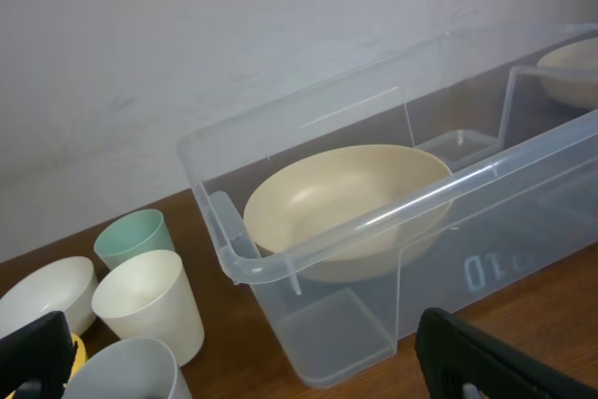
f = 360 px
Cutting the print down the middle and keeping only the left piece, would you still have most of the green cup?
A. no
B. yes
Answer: B. yes
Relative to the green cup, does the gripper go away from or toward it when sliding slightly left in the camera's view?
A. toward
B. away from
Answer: A. toward
